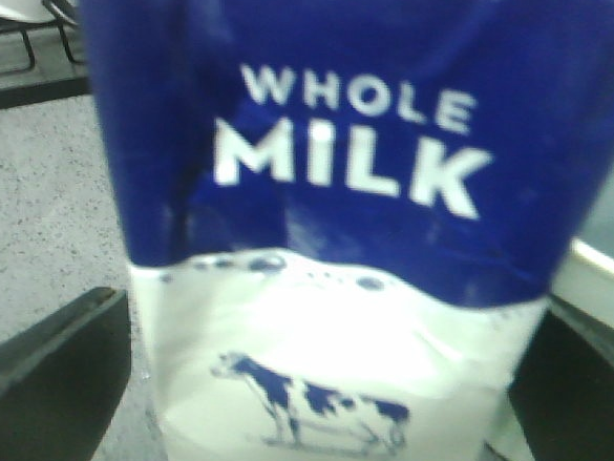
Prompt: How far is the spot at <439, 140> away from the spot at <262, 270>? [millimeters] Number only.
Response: 32

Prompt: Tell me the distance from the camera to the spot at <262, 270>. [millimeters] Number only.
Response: 76

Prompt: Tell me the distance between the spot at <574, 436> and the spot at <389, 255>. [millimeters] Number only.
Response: 40

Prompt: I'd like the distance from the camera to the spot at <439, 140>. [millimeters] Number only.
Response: 61

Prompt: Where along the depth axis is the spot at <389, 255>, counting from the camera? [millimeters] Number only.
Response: 72

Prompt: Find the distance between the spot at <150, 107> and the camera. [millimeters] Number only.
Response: 65

